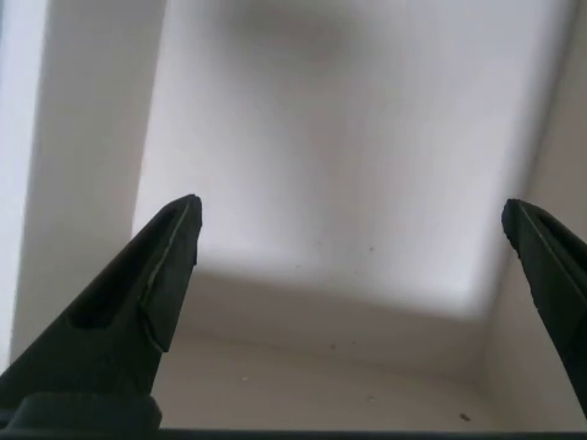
**Distance from camera: which is greater, the spot at (316,153) or the spot at (555,394)?**
The spot at (316,153)

**Which one is farther, camera-wise: the spot at (221,414) or the spot at (461,313)?**
The spot at (461,313)

**How far off is the spot at (247,381) from whoever took this picture?**
Approx. 300 mm

**What is the direct line distance between the spot at (316,153) and the spot at (461,313)?**
Approx. 190 mm

**Depth reading at the spot at (438,106)?**
Approx. 318 mm

